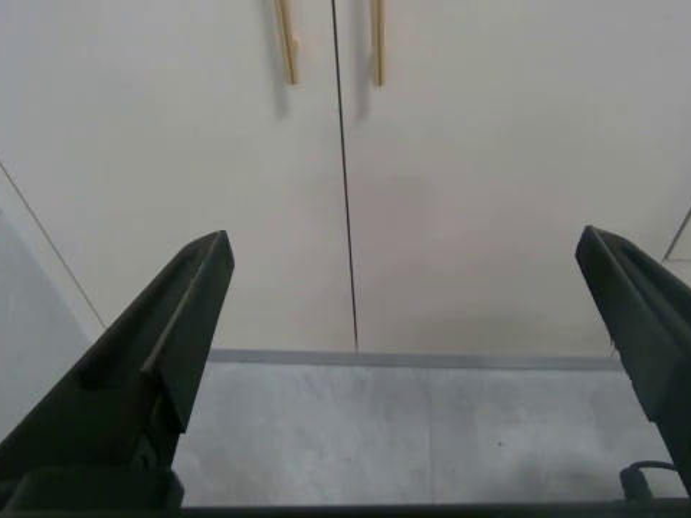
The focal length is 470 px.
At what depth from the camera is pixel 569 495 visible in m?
0.657

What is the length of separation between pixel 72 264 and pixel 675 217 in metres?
0.760

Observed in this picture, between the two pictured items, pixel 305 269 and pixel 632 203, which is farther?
pixel 305 269

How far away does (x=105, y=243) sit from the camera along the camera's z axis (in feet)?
2.006

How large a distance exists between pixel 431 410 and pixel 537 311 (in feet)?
0.800

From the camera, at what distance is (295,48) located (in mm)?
428

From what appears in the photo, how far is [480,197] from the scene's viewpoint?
1.748 ft

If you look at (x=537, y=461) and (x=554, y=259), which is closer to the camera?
(x=554, y=259)

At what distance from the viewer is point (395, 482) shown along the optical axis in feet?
2.239

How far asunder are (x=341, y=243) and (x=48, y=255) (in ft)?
1.258

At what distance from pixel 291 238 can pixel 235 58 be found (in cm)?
21.9

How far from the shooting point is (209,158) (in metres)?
0.519

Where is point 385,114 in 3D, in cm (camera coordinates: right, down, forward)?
(4.0, -14.5, 47.2)

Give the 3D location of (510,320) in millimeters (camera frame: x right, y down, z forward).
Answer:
(240, 89, 672)

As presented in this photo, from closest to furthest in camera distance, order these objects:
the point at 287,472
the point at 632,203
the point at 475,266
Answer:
the point at 632,203, the point at 475,266, the point at 287,472

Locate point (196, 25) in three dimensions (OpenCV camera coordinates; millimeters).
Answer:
(-131, -207, 425)

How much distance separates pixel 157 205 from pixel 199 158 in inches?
3.49

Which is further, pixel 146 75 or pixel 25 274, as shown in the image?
pixel 25 274

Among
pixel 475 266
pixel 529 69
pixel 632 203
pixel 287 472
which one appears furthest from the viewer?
pixel 287 472

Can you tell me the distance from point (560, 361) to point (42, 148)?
796mm

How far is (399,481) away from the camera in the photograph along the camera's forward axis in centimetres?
68.4

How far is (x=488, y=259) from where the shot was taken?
595 mm

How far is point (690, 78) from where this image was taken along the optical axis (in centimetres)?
42.6
